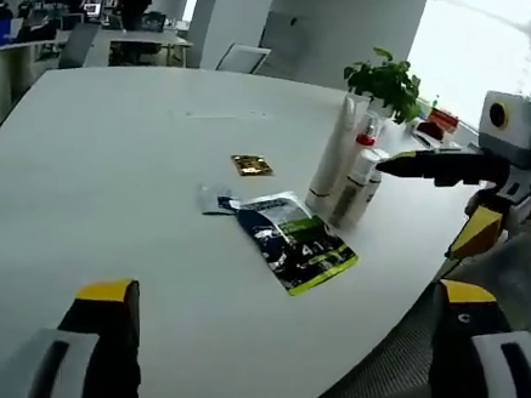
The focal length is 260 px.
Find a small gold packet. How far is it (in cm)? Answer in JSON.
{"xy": [248, 164], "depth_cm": 46.9}
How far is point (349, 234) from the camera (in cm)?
37.4
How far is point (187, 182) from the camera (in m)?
0.373
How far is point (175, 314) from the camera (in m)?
0.195
